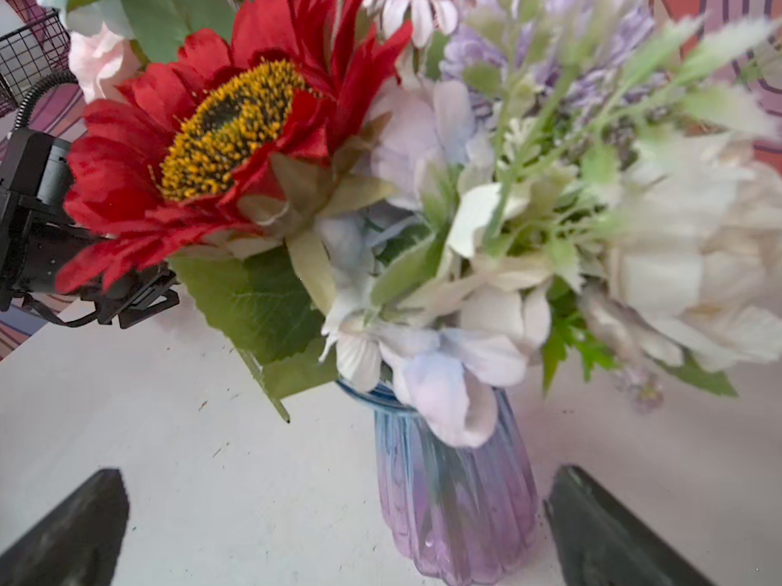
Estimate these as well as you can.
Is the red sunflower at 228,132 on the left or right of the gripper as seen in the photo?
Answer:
To center on the red sunflower at 228,132, the arm must translate left.
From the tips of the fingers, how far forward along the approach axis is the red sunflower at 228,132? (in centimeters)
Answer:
The along-axis distance from the fingertips to the red sunflower at 228,132 works out to 4.4 centimeters.
